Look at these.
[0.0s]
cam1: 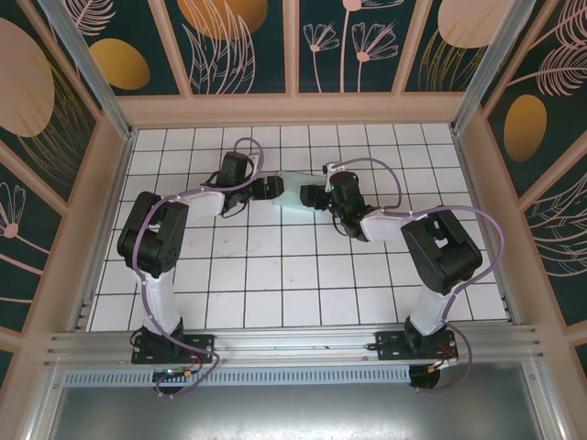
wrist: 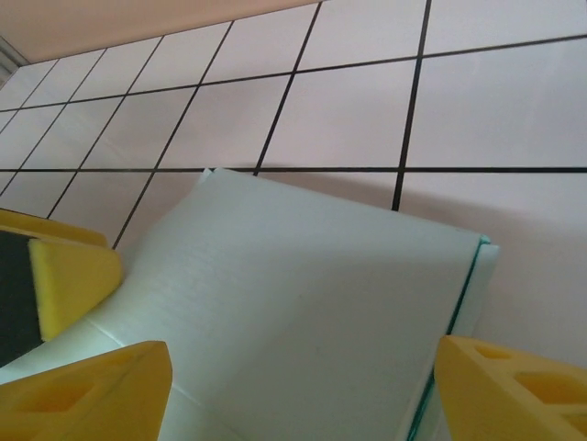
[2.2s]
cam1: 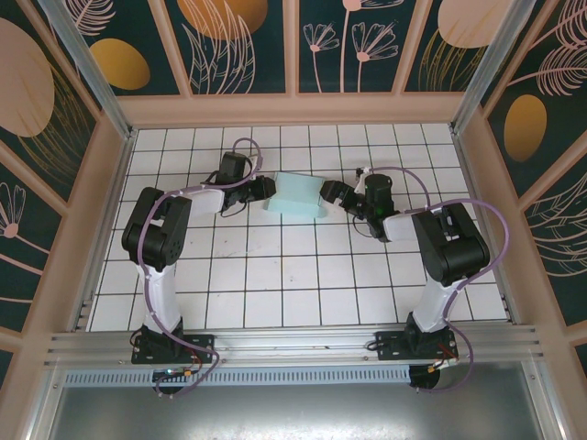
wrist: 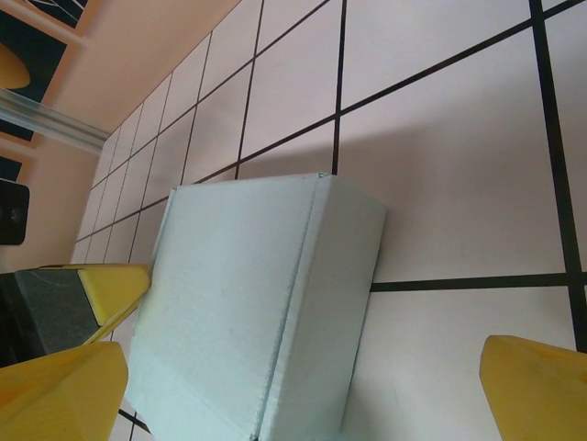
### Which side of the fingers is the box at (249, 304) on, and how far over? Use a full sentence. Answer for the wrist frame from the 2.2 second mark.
Taken left-right from the claw, the box at (249, 304) is located 0.021 metres to the left.

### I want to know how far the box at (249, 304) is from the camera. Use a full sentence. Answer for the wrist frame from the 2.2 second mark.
The z-distance from the camera to the box at (249, 304) is 0.153 metres.

